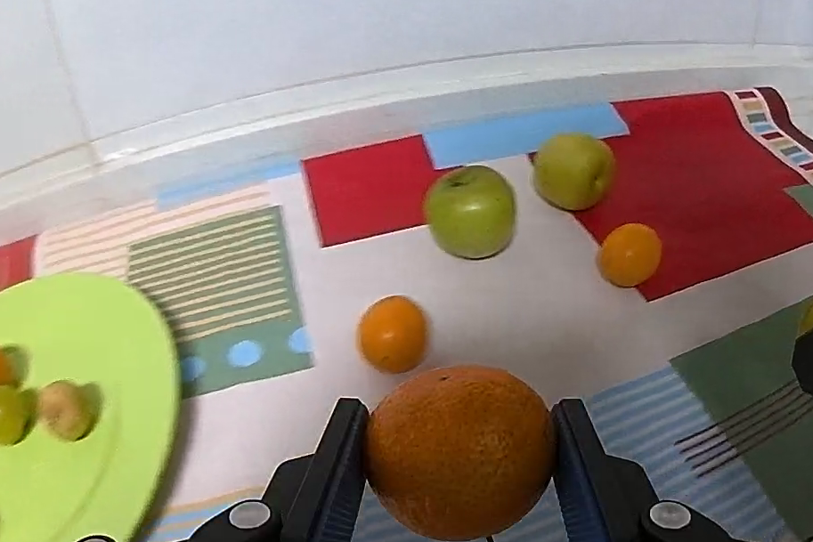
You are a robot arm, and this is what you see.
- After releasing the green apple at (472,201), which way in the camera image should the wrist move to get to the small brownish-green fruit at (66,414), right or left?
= left
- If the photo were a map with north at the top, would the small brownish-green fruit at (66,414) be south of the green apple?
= yes
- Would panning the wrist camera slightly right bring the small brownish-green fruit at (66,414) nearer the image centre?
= no
